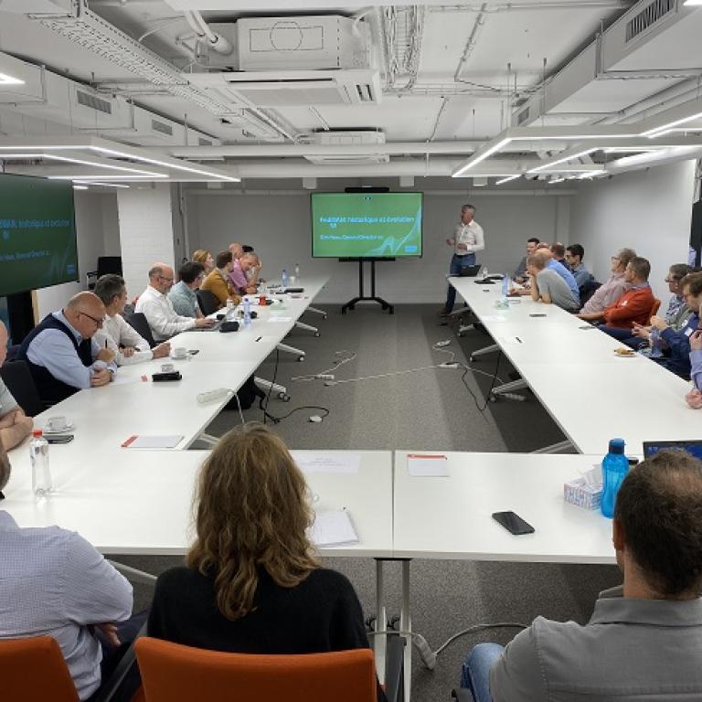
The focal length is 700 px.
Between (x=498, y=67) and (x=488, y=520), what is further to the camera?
(x=498, y=67)

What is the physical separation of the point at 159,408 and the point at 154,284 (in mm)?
3106

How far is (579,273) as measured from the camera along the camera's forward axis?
10.2 metres

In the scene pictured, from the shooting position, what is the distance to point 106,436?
3.26 m

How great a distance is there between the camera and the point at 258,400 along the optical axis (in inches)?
261

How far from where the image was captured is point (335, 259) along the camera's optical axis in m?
14.0

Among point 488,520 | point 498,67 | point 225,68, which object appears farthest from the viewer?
point 498,67

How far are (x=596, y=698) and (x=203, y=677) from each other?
0.72 meters

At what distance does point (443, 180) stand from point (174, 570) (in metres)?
12.8

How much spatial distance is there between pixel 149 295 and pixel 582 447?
4604 mm

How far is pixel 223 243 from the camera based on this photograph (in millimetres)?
14094

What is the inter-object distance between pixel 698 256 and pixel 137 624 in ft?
26.3

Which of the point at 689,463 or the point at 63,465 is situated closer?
the point at 689,463

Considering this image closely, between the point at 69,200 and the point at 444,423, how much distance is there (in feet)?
19.6

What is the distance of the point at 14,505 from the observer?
2521mm

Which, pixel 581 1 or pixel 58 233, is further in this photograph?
pixel 58 233

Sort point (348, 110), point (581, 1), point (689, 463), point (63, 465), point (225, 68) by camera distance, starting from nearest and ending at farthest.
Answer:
point (689, 463) < point (63, 465) < point (581, 1) < point (225, 68) < point (348, 110)

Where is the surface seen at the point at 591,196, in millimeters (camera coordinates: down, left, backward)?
(-2796, -4346, -12656)

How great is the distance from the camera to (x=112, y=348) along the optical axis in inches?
197

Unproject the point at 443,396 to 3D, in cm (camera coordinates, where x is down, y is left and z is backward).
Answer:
(43, -89, -674)

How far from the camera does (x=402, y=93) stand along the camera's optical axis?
20.7 ft

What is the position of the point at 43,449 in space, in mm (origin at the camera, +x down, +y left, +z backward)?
(362, 1133, -2584)

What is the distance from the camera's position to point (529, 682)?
124cm
